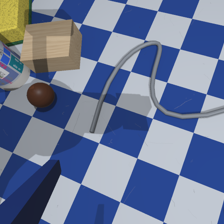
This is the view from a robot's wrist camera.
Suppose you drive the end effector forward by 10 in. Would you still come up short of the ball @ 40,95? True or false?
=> False.
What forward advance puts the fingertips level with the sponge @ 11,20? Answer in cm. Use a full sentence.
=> The sponge @ 11,20 lies ahead of the gripper tips, along the gripper axis, by 21.7 cm.
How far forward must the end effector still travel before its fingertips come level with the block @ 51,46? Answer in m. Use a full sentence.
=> Depth-wise, along the approach, the block @ 51,46 lies in front of the fingers by 0.179 m.
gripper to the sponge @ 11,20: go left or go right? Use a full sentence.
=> To bring the tool in line with the sponge @ 11,20, nudge it left.
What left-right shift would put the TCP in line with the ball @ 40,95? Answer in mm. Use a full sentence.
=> The lateral move that lines the hand up with the ball @ 40,95 is 129 mm to the left.
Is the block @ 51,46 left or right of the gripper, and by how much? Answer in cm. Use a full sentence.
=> The off-center distance of the block @ 51,46 from the gripper centerline is 12.2 cm to the left.
